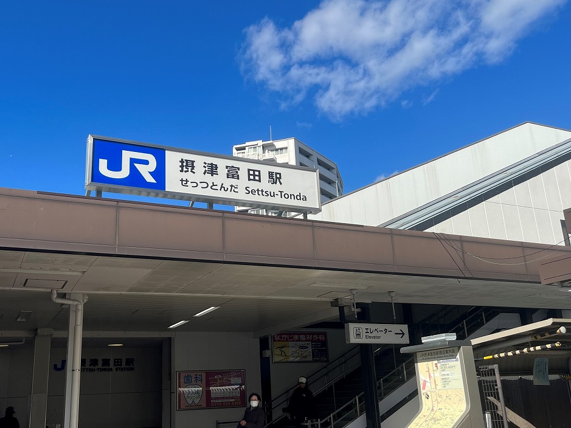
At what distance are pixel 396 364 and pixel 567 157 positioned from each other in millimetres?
9668

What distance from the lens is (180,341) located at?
1688cm

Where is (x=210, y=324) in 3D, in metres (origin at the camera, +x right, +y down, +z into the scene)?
(-2.19, 3.21, 15.95)

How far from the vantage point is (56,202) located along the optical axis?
24.2ft

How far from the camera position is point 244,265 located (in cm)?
875

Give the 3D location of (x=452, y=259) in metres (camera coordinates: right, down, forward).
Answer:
(3.19, 0.87, 10.77)

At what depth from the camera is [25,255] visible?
24.6 feet

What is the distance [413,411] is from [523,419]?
15.5 feet

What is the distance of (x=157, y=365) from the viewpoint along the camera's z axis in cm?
1890

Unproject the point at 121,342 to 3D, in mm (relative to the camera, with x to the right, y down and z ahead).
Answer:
(-5178, 4056, 17253)

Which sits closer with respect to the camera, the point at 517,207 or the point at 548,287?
the point at 548,287

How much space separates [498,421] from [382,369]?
729 centimetres

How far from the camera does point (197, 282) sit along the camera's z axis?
9865 millimetres

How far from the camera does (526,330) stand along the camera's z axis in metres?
8.30

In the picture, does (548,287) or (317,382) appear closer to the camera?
(548,287)

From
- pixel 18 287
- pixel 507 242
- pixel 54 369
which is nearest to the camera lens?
pixel 18 287

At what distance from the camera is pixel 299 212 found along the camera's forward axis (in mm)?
11202

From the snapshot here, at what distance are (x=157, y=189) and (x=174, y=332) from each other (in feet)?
27.4

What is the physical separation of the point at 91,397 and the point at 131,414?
144cm

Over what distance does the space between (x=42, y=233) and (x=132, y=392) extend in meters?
13.0

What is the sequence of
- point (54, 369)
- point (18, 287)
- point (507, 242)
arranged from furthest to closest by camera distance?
point (54, 369) → point (507, 242) → point (18, 287)

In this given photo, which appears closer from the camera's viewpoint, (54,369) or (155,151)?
(155,151)

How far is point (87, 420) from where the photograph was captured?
17.8 metres
